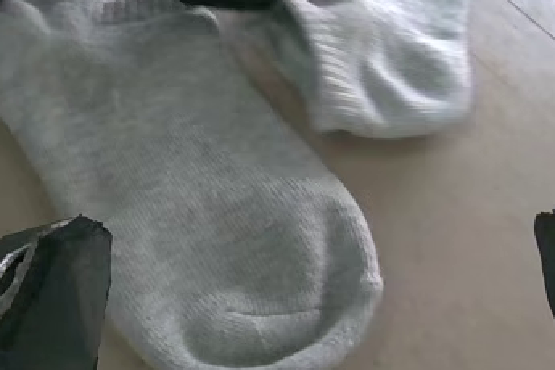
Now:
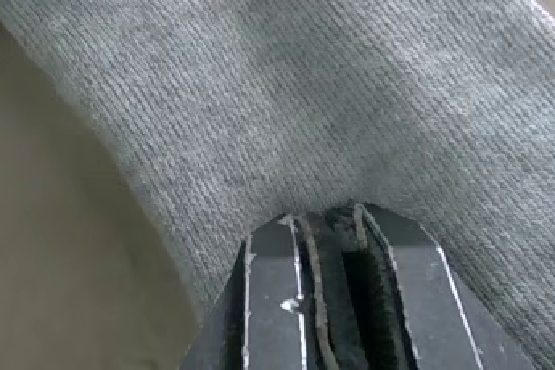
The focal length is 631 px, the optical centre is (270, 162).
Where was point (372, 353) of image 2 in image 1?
on the gripper
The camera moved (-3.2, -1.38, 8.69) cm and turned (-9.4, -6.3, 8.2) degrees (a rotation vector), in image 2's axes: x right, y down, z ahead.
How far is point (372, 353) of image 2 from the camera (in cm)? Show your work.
In image 1: it moves with the camera, so can't triangulate
Depth: about 7.0 cm
